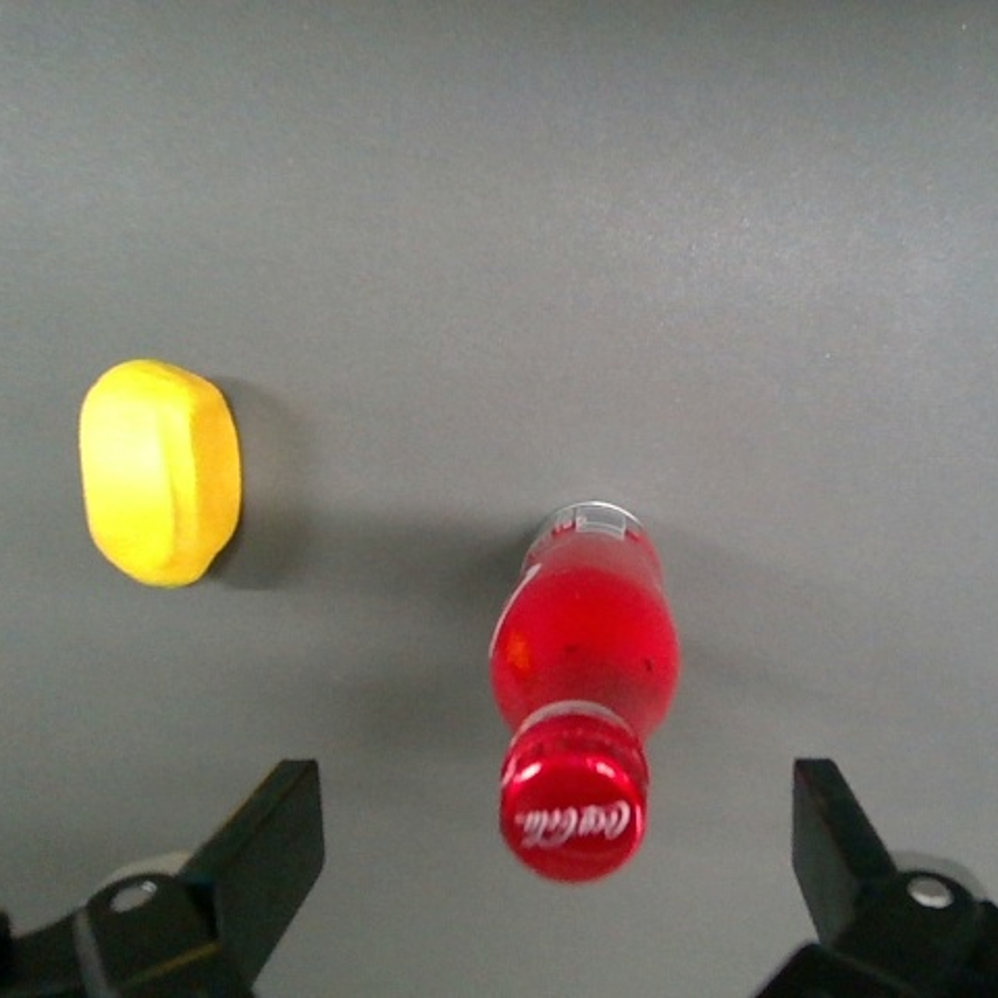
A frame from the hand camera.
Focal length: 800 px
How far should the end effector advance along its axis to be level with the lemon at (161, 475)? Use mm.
119 mm.
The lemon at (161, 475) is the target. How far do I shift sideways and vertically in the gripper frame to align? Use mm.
Left 138 mm and up 47 mm.
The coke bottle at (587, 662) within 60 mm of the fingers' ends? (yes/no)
Yes.
